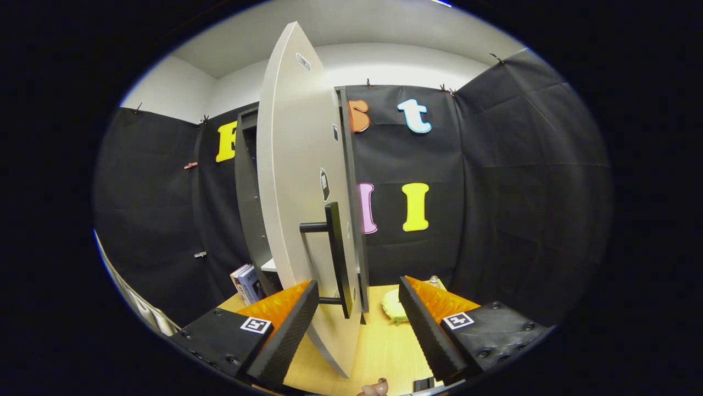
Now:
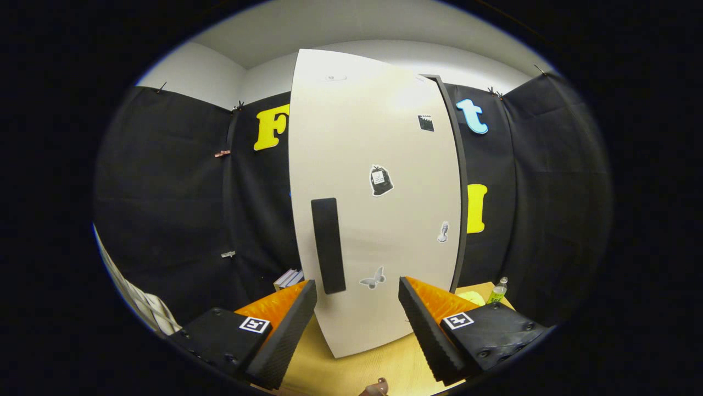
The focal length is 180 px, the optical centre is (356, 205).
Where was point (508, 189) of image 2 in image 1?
[455, 186]
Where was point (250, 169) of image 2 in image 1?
[213, 179]
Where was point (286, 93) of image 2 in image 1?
[244, 107]
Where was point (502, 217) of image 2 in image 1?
[449, 214]
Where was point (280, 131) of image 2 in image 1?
[236, 143]
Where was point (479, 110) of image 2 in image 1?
[423, 109]
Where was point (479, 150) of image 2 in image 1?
[421, 150]
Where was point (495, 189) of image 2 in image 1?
[438, 187]
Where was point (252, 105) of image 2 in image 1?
[215, 119]
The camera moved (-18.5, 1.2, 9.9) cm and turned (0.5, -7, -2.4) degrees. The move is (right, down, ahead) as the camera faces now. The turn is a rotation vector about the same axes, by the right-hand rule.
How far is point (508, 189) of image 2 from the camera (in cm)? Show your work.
In image 1: (455, 186)
Lens distortion: too large to triangulate
Estimated depth ≈ 75.4 cm
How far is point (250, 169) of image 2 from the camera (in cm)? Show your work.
In image 1: (213, 179)
Lens distortion: too large to triangulate
Estimated depth ≈ 85.5 cm
